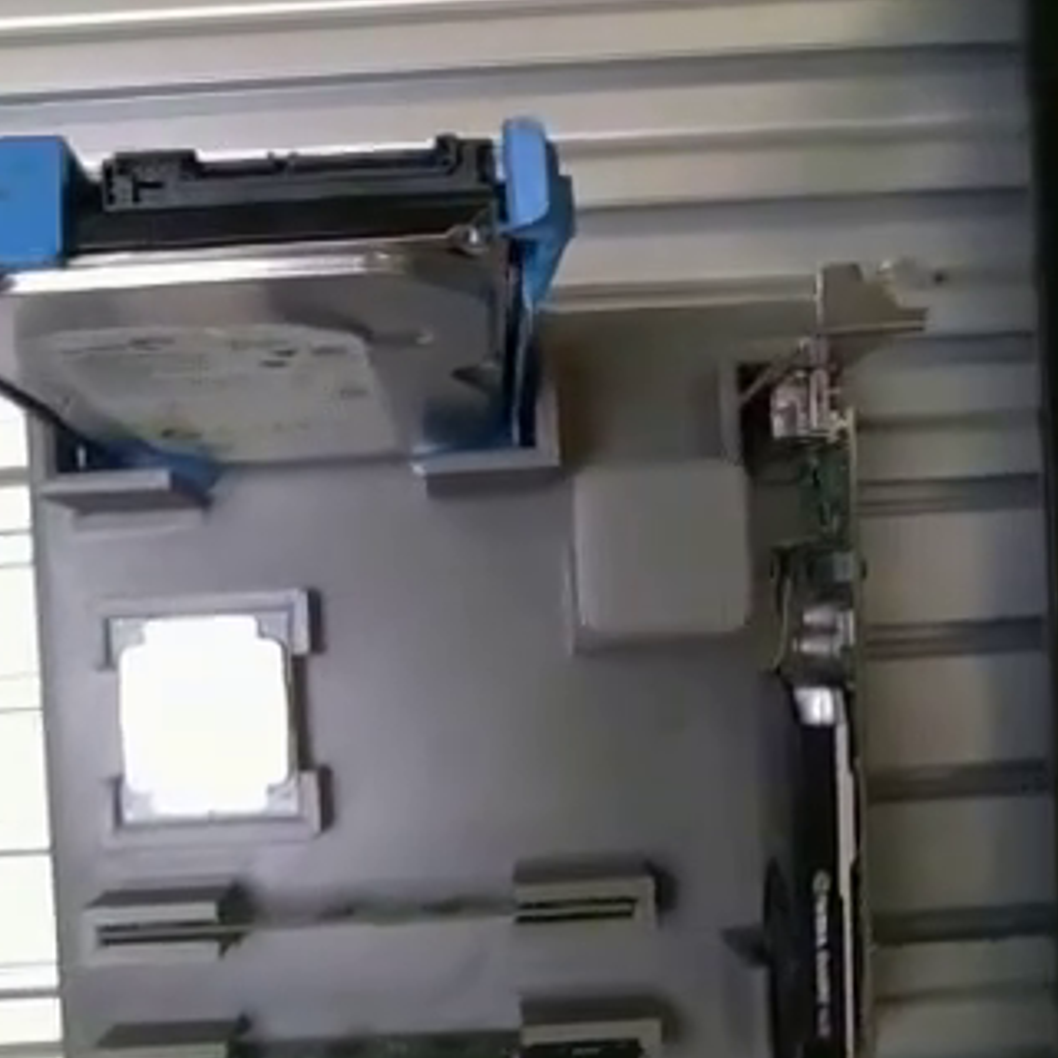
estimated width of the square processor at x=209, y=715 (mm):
48
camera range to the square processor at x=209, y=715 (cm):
33
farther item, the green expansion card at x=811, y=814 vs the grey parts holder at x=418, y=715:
grey parts holder
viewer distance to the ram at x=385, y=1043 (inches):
14
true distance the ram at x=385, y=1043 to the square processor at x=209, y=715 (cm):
10
